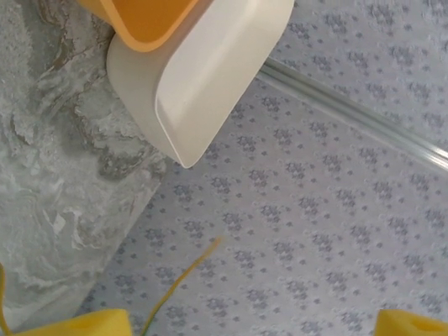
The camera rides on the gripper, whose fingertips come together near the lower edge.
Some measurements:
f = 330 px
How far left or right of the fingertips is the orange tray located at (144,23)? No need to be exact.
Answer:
left by 10 centimeters
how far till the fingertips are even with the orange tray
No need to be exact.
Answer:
26 centimeters
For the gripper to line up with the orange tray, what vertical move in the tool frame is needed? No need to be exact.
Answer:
up by 9 centimeters
